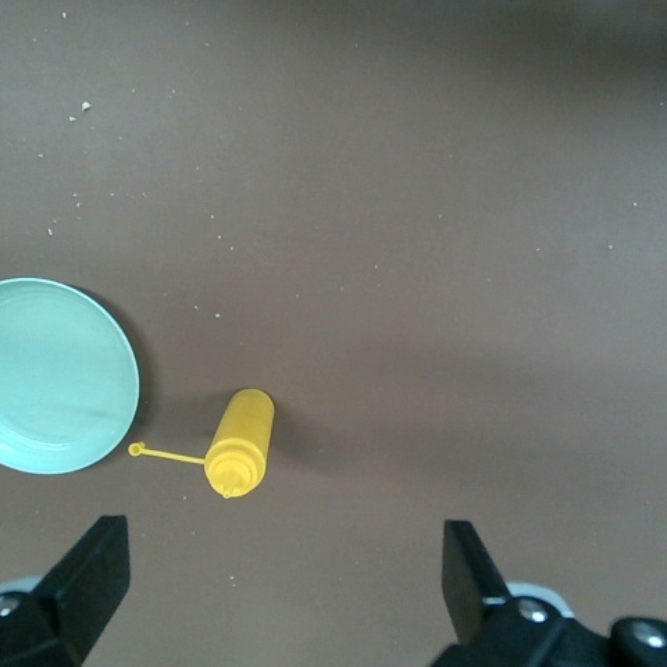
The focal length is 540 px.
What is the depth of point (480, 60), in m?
0.494
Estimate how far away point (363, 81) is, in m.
0.496
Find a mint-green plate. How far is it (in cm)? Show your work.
Location: (36, 374)
Edges: (36, 278), (36, 473)
Span in pixels = 473 - 278 = 195 px
Actual span ≈ 19.8 cm
Distance = focal length · actual span / span in pixels = 540 · 19.8 / 195 = 54.8 cm
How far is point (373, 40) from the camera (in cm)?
49.0
